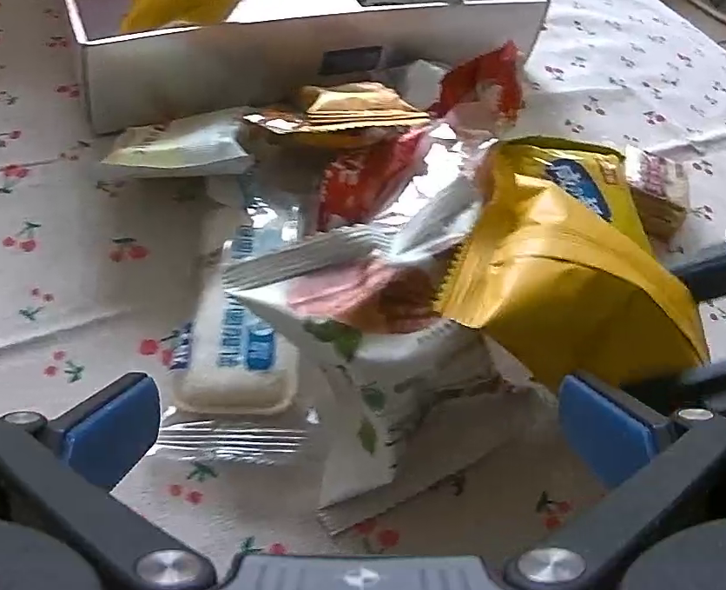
Q1. From the camera's point of view, which is nearer: point [55, 258] or point [391, 85]?
A1. point [55, 258]

Q2. What's the camera's distance to point [556, 502] in cm? Digits only.
A2. 19.3

Q3. Need depth of point [380, 248] from the camera. In cm, please. Digits only.
A3. 17.2

Q4. I need the actual distance from point [380, 248] to point [556, 502], not the on-screen one. In cm, please. Digits only.
A4. 10.0

Q5. Please report the distance between the lens and point [515, 101]. In cm, please. Digits only.
A5. 25.5

Q6. From where this photo was taken, how far away is point [534, 513] in cm? Digits only.
A6. 19.1

Q7. Depth of point [176, 42] from the viewer in cm? Digits only.
A7. 24.5

